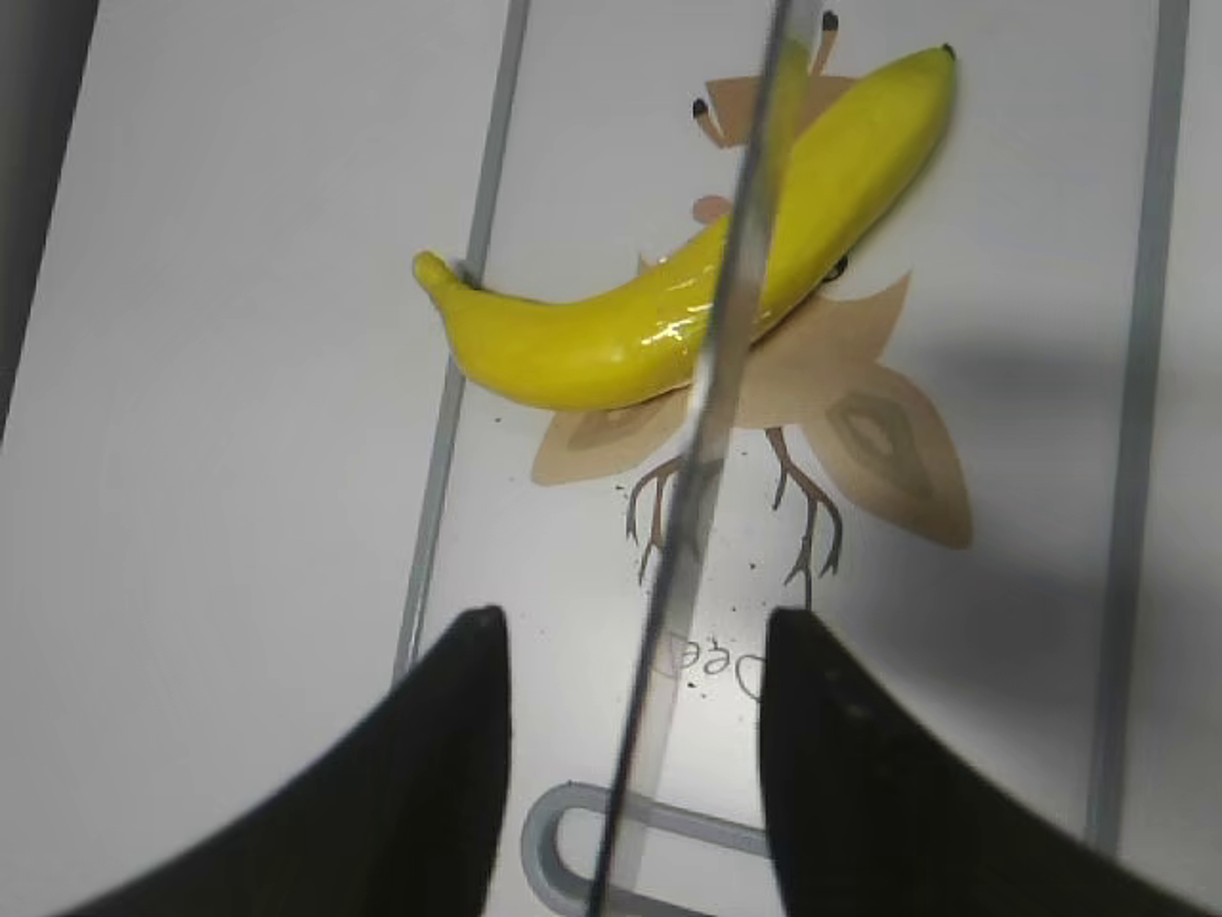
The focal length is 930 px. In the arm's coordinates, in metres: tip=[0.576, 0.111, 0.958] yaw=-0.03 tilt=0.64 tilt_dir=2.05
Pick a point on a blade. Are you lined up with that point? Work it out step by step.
Blade: at (657, 631)
Spot straight below the gripper: (820, 644)
Error right in the picture ≈ -0.049 m
Error up in the picture ≈ 0.003 m
Picture right, in the arm's axes = (cos(yaw), sin(yaw)) = (cos(-0.03), sin(-0.03)) = (1.000, -0.030)
Picture up, in the arm's axes = (-sin(yaw), cos(yaw)) = (0.030, 1.000)
Move = error right × picture right + error up × picture up = -0.049 × (1.000, -0.030) + 0.003 × (0.030, 1.000) = (-0.049, 0.004) m
New position = tip + move = (0.576, 0.111) + (-0.049, 0.004) = (0.527, 0.115) m
Distance to move = √((-0.049)² + 0.004²) = 0.049 m
Lined up (within 0.02 m)? 0.049 ≥ 0.02, so no
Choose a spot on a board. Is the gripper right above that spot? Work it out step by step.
Board: at (1032, 289)
Spot straight below the gripper: (820, 644)
Error right in the picture ≈ 0.064 m
Error up in the picture ≈ 0.103 m
Picture right, in the arm's axes = (cos(yaw), sin(yaw)) = (cos(-0.03), sin(-0.03)) = (1.000, -0.030)
Picture up, in the arm's axes = (-sin(yaw), cos(yaw)) = (0.030, 1.000)
Move = error right × picture right + error up × picture up = 0.064 × (1.000, -0.030) + 0.103 × (0.030, 1.000) = (0.067, 0.101) m
New position = tip + move = (0.576, 0.111) + (0.067, 0.101) = (0.643, 0.212) m
Distance to move = √(0.067² + 0.101²) = 0.121 m
Lined up (within 0.02 m)? 0.121 ≥ 0.02, so no
